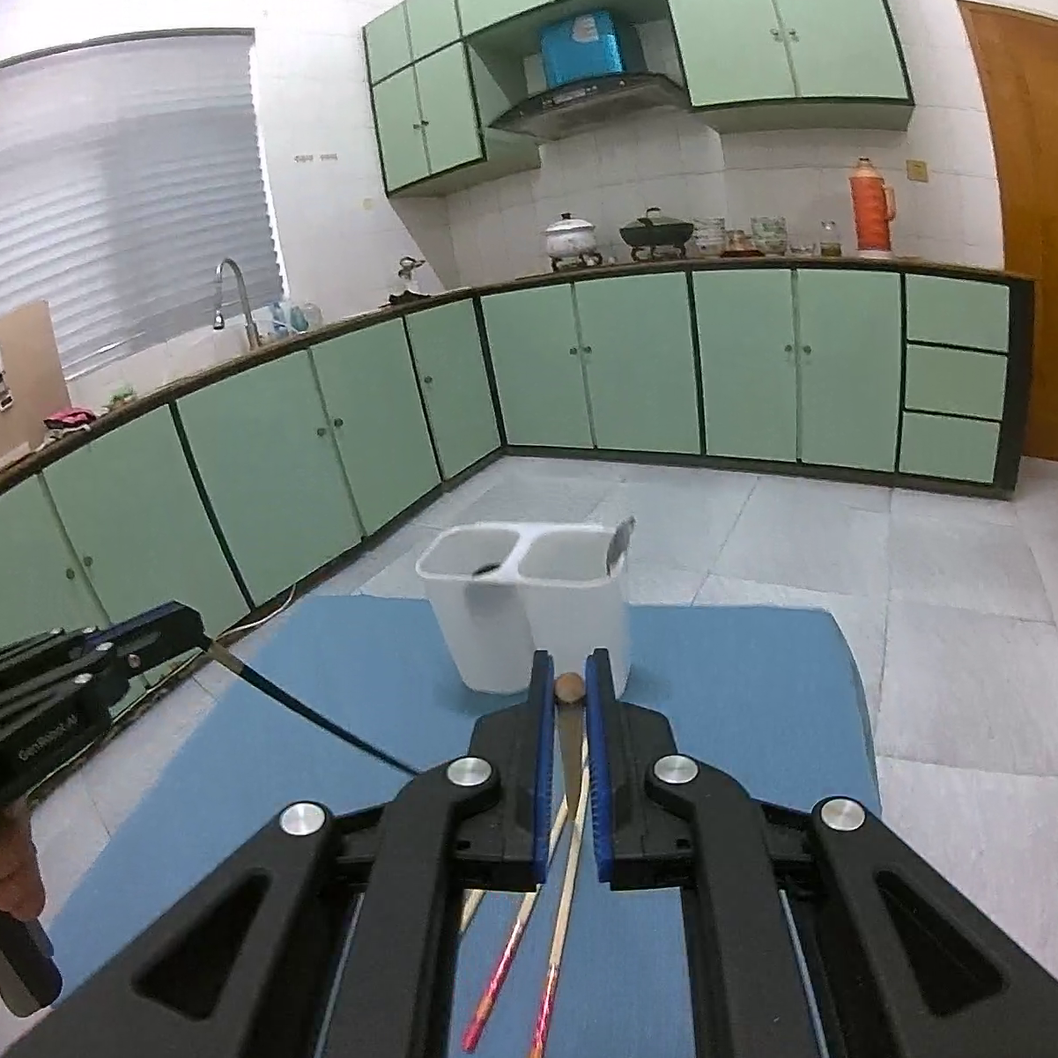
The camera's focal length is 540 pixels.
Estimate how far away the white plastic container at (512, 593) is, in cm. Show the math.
True size ≈ 14.2 cm
Opposite edges: (433, 607), (626, 610)
Apparent size = √((626 - 433)² + (610 - 607)²) = 193 px
Distance = focal length · true size / apparent size = 540 · 14.2 / 193 = 39.7 cm
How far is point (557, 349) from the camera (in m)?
2.100
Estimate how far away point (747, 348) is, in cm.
172.3
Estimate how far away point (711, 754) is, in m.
0.346
